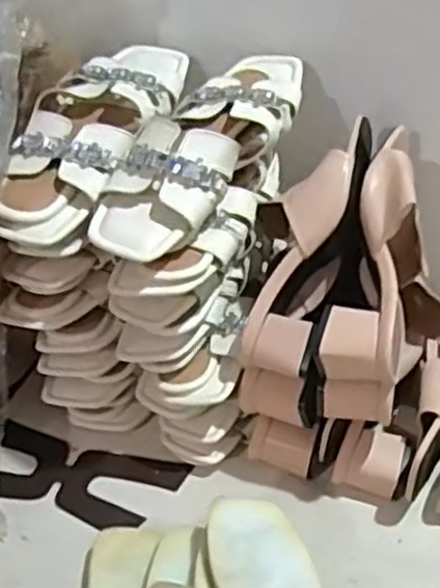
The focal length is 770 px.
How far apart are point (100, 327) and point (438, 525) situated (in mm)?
353

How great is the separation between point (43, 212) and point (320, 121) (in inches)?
11.03

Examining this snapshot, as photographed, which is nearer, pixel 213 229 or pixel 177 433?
pixel 213 229

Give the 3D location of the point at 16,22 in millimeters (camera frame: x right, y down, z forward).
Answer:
(-163, -218, 654)

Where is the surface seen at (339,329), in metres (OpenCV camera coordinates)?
(0.096, 0.029, 0.609)

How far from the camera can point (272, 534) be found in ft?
1.958

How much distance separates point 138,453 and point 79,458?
5.5 cm

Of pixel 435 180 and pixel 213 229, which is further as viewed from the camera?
pixel 435 180

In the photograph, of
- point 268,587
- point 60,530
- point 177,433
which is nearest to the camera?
point 268,587

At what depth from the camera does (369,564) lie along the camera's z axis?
2.098ft

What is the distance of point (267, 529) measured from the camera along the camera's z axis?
600 millimetres

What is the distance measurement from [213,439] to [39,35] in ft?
1.239

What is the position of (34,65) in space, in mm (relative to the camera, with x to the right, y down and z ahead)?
(-156, -192, 684)

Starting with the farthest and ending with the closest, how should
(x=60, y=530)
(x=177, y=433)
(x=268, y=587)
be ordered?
1. (x=177, y=433)
2. (x=60, y=530)
3. (x=268, y=587)

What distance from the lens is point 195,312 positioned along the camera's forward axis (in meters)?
0.637

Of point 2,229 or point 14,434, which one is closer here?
point 2,229

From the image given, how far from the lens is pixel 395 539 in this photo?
65.6 cm

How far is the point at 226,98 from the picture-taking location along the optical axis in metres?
0.645

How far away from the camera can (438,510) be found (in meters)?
0.655

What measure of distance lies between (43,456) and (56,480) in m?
0.026

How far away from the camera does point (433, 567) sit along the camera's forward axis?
0.633 meters

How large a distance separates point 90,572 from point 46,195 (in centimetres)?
30.7

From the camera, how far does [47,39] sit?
69.0 cm
